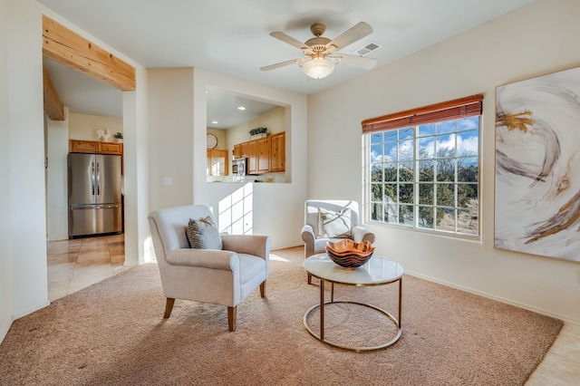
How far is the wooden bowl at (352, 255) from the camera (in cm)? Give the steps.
Endpoints: (325, 248), (373, 253)
Physical size ≈ 36.6 cm
Size in pixels = √((373 - 325)² + (253 - 248)²) = 48 px
Focal length ≈ 270 px
Distance from the camera = focal length × physical size / size in pixels = 270 × 36.6 / 48 = 205.9 cm
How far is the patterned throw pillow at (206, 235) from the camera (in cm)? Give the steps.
Endpoints: (186, 234), (220, 234)
Physical size ≈ 29.0 cm
Size in pixels = 220 - 186 = 34 px
Distance from the camera = focal length × physical size / size in pixels = 270 × 29.0 / 34 = 230.3 cm
